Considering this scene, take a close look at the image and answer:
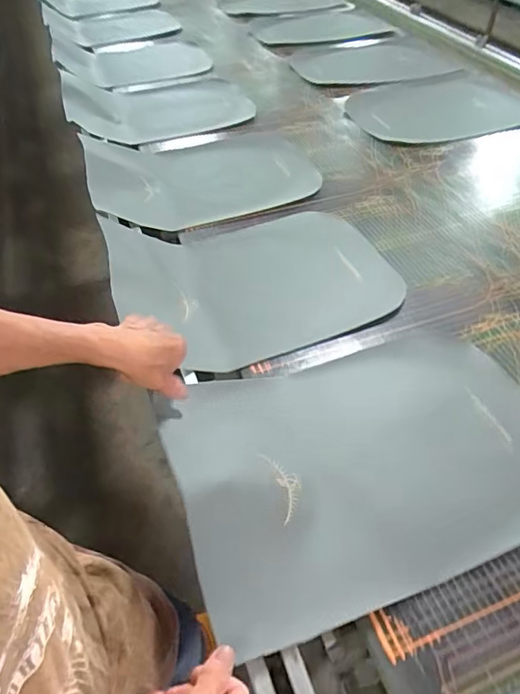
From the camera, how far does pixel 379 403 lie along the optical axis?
0.68 meters

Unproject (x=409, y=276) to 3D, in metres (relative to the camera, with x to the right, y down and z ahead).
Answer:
(0.254, -0.120, 0.840)

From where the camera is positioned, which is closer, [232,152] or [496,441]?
[496,441]

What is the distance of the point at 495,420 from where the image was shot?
2.163 feet

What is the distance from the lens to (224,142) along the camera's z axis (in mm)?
1244

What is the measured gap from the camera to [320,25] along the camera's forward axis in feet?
5.40

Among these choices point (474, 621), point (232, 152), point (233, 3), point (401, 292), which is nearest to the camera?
point (474, 621)

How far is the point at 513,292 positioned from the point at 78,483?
1269 millimetres

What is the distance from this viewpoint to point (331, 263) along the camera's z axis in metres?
0.87

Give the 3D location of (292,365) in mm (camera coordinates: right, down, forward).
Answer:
(48, 27, 733)

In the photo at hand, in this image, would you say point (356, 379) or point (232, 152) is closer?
point (356, 379)

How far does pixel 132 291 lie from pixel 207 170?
1.336ft

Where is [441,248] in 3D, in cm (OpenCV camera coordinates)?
(32.7, -17.8, 88.8)

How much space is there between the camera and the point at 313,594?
0.51 meters

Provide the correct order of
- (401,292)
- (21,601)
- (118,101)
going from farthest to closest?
(118,101)
(401,292)
(21,601)

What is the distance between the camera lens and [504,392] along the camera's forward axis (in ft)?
2.23

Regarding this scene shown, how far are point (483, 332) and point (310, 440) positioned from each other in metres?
0.33

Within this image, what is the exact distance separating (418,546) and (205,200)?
31.65 inches

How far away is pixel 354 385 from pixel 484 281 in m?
0.33

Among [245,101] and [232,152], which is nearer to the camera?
[232,152]

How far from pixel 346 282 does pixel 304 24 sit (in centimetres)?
121.3

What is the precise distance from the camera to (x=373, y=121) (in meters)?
1.31

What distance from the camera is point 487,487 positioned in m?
0.60
